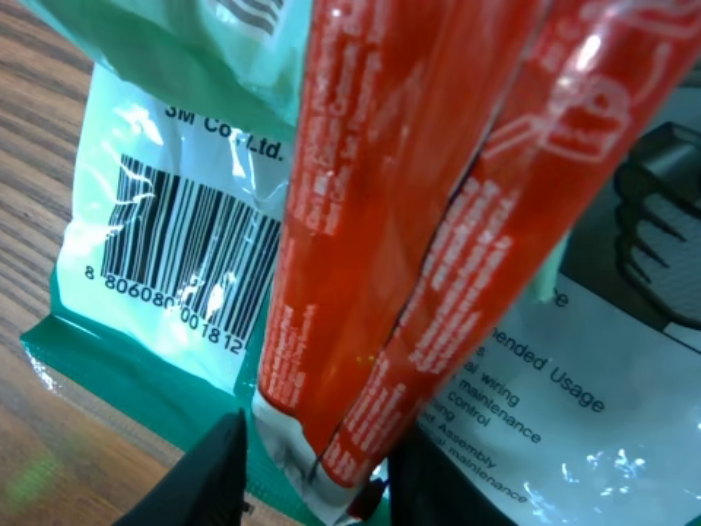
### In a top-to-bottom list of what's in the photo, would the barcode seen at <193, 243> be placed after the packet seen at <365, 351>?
no

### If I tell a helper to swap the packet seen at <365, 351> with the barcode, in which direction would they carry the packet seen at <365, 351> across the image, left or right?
left

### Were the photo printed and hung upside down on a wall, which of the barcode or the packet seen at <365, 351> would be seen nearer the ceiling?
the packet

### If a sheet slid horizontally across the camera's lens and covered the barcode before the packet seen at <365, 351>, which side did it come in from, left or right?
left

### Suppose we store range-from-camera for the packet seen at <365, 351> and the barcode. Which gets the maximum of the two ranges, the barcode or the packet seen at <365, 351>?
the barcode

